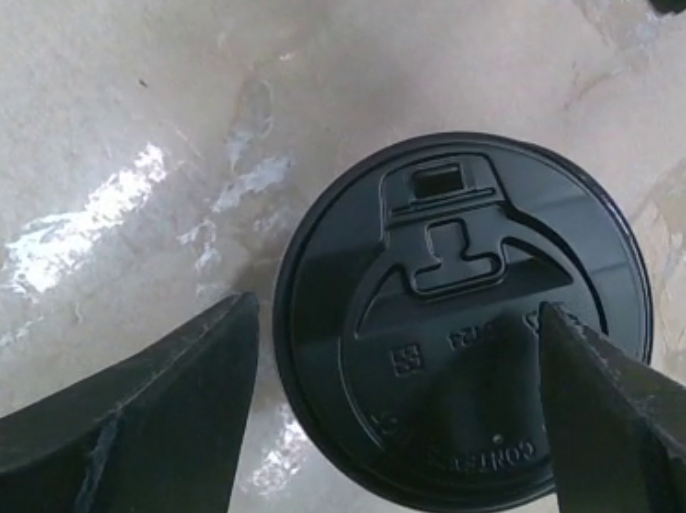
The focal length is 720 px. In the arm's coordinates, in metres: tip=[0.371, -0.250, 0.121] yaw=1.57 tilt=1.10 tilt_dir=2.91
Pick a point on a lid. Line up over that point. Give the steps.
Lid: pixel (469, 364)
Spot straight below the gripper: (378, 315)
Error right in the picture ≈ 0.020 m
Error up in the picture ≈ -0.011 m
Picture right, in the arm's axes = (cos(yaw), sin(yaw)) = (cos(1.57), sin(1.57)) = (0.001, 1.000)
Picture up, in the arm's axes = (-sin(yaw), cos(yaw)) = (-1.000, 0.001)
Move = error right · picture right + error up · picture up = 0.020 · (0.001, 1.000) + (-0.011) · (-1.000, 0.001) = (0.011, 0.020) m
New position = tip + move = (0.371, -0.250) + (0.011, 0.020) = (0.382, -0.230) m
Length of the move = √(0.011² + 0.020²) = 0.023 m
Already lined up (within 0.02 m)? 0.023 ≥ 0.02, so no
